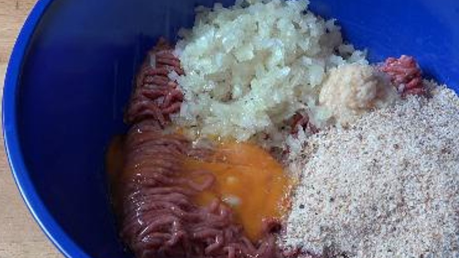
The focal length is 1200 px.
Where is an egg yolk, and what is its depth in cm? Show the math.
Position in the image: (245, 183)
Endpoints: (187, 158), (283, 213)
Apparent span = √((283 − 187)² + (213 − 158)²) = 111 px
Actual span ≈ 5.0 cm
Distance = focal length × actual span / apparent span = 1200 × 5.0 / 111 = 54.1 cm
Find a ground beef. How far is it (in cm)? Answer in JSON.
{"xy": [175, 193], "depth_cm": 53.9}
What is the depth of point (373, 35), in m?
0.604
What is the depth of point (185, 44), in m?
0.594
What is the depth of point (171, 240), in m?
0.521
